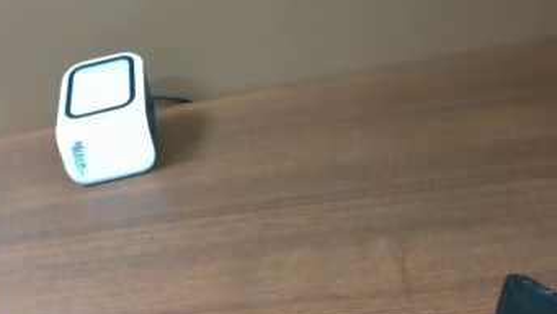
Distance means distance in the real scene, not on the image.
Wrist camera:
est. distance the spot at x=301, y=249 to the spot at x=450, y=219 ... 106 millimetres.
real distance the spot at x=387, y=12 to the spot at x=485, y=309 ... 369 millimetres.
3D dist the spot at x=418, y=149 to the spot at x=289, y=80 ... 213 millimetres.
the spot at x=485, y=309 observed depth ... 318 millimetres.
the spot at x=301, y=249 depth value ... 385 millimetres.
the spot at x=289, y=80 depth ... 632 millimetres.
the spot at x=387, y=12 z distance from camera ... 592 millimetres.
